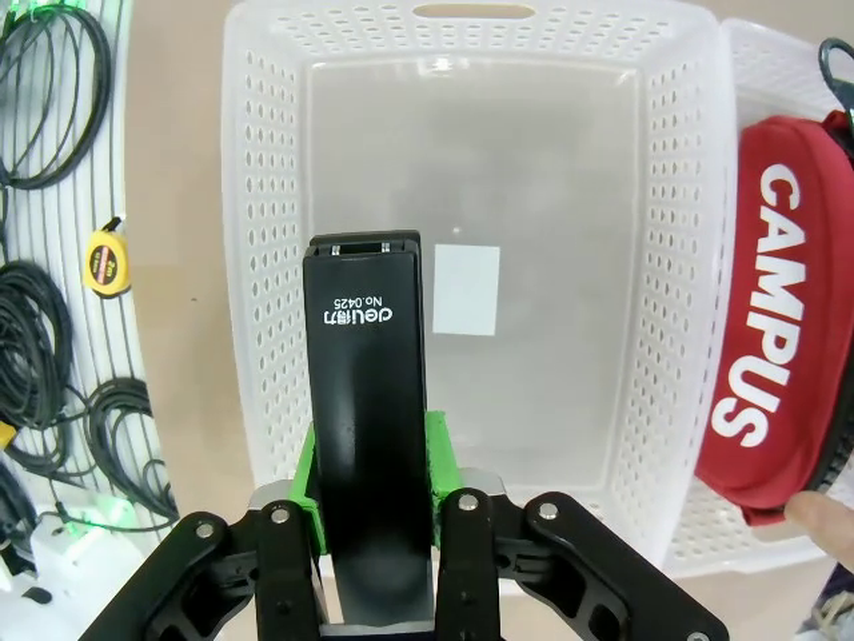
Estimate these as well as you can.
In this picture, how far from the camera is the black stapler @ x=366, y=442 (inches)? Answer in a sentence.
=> Looking through the camera, the black stapler @ x=366, y=442 is about 4.4 inches away.
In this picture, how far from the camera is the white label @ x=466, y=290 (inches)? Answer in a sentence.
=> Looking through the camera, the white label @ x=466, y=290 is about 10.3 inches away.
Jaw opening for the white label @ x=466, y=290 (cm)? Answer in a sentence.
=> To grasp the white label @ x=466, y=290, the gripper must open about 3.5 centimeters.
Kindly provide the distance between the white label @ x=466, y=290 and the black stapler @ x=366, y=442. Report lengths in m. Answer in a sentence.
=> Taking depth into account, the white label @ x=466, y=290 and the black stapler @ x=366, y=442 are 0.163 meters apart.
